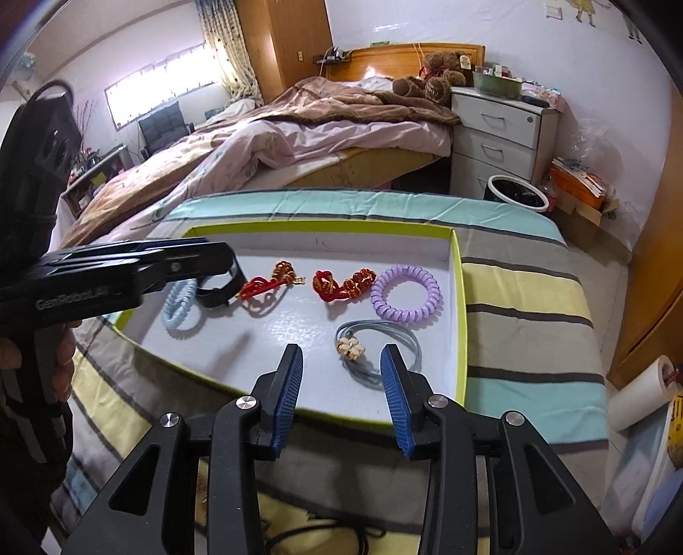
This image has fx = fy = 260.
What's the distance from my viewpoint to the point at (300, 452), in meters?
0.128
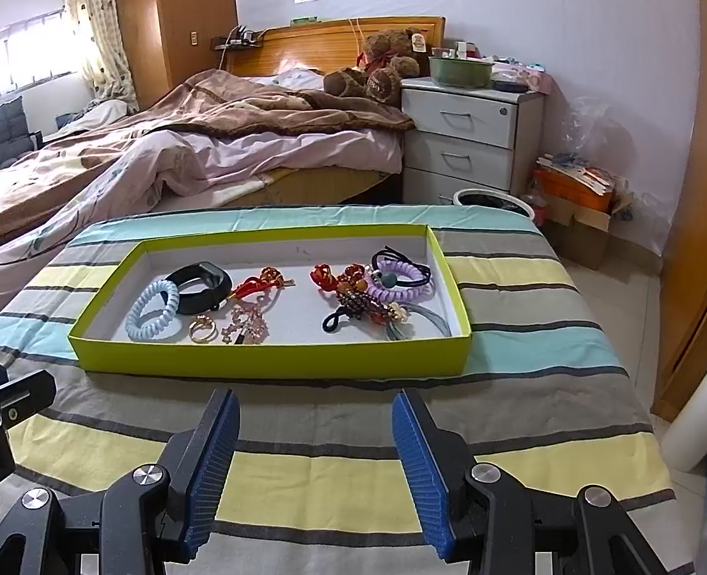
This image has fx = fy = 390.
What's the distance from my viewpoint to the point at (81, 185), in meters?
0.790
